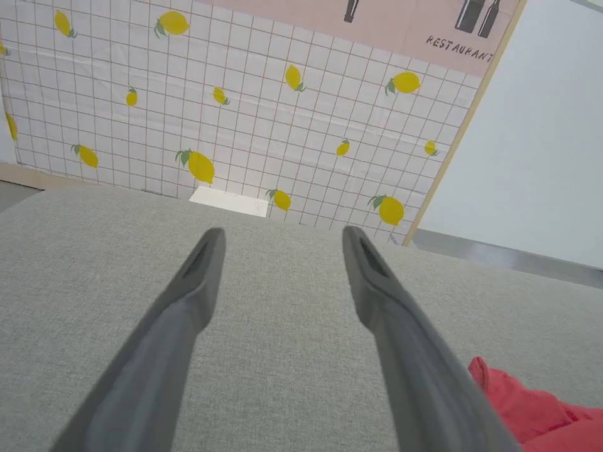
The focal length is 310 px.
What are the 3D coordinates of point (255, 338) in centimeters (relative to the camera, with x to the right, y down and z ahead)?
(-3.7, 9.0, 24.5)

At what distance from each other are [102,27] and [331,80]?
59.1 cm

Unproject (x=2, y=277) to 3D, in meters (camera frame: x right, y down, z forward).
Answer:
(-0.256, 0.045, 0.233)

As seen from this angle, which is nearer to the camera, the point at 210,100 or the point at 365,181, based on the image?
the point at 210,100

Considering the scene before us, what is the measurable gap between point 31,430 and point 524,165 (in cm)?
136.9

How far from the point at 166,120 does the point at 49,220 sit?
1.916 ft

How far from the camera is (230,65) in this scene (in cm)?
74.8

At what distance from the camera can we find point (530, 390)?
0.25 metres

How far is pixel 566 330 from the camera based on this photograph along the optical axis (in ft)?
1.21

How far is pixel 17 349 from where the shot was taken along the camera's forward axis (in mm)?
186

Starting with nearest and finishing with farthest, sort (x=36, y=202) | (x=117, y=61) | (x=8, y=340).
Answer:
(x=8, y=340) < (x=36, y=202) < (x=117, y=61)

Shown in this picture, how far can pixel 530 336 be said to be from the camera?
1.112 feet

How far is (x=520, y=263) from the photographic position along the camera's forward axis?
131.6 cm

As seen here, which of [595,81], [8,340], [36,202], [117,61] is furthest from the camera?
[595,81]

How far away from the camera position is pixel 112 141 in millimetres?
840

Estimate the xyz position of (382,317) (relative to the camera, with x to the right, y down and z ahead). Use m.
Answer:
(0.020, 0.023, 0.079)

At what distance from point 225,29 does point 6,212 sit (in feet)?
2.05

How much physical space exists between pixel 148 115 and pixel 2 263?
675mm

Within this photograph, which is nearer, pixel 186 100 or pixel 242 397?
pixel 242 397

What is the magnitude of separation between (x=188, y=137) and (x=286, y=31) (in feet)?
1.25

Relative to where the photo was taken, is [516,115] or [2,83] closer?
[2,83]

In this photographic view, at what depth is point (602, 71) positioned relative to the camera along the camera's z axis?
963 millimetres

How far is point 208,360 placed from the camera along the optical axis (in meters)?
0.22
